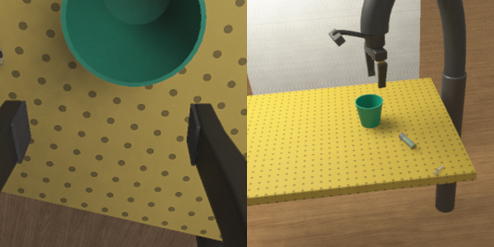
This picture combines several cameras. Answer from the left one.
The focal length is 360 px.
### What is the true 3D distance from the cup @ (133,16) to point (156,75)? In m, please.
0.077

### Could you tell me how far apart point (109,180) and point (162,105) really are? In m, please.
0.108

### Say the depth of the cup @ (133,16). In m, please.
0.283

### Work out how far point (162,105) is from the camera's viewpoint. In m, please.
0.334

